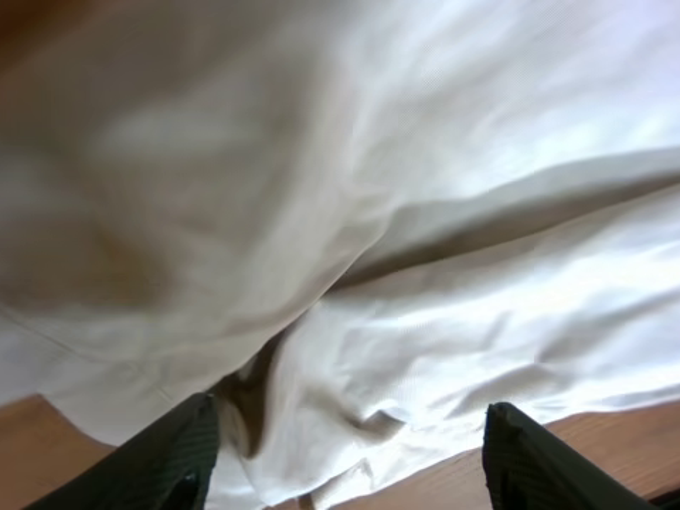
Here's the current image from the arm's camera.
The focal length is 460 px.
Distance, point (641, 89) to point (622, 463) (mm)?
It's about 256 mm.
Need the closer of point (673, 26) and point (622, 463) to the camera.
Point (673, 26) is nearer the lens.
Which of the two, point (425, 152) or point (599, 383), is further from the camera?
Point (599, 383) lies farther out.
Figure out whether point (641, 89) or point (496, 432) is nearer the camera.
Point (496, 432) sits closer.
